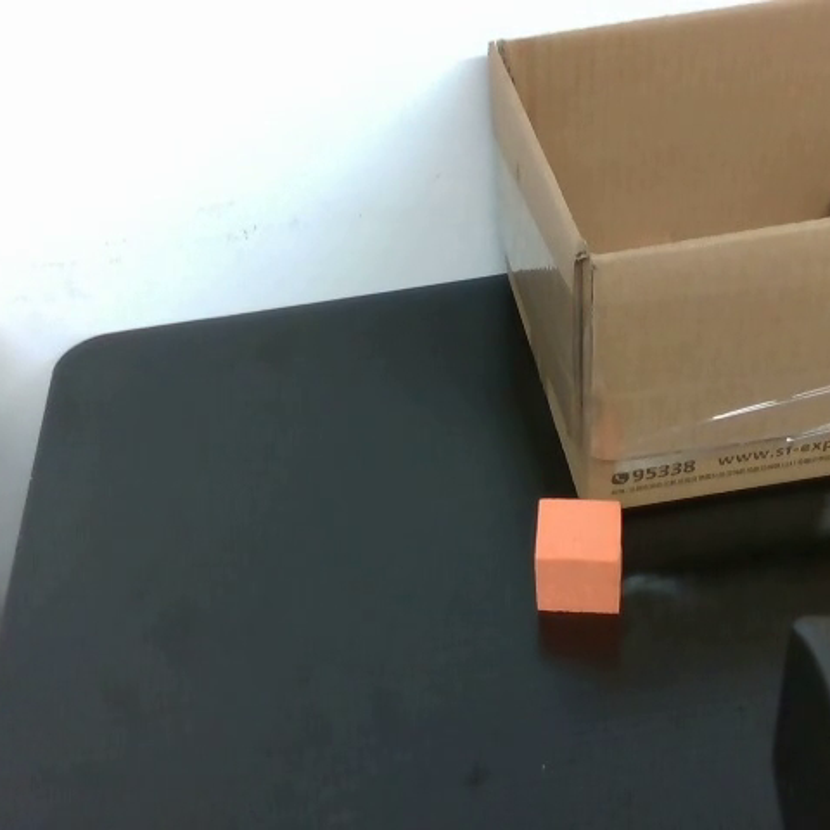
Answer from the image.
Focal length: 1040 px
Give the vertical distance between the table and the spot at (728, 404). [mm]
70 mm.
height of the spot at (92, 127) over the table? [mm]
133 mm.
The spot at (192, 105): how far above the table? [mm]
137 mm.
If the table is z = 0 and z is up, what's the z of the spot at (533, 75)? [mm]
132 mm.
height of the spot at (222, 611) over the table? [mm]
0 mm.
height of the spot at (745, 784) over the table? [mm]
0 mm.
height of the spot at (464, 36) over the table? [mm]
154 mm.
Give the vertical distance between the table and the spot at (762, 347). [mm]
100 mm.
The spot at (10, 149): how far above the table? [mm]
128 mm.
